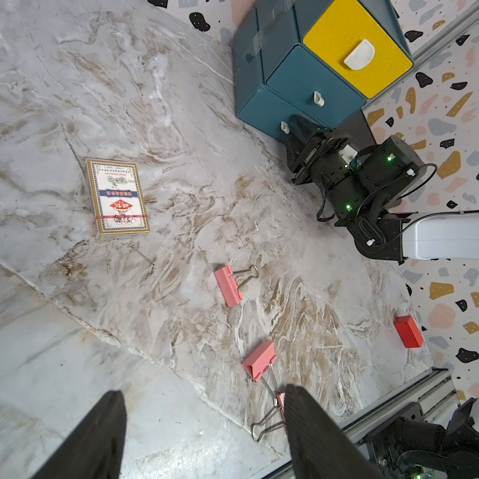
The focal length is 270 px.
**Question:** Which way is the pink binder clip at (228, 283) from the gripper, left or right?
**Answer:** right

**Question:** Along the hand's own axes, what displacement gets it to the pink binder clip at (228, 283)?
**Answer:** right: 3.0 cm, down: 11.3 cm, forward: 24.0 cm

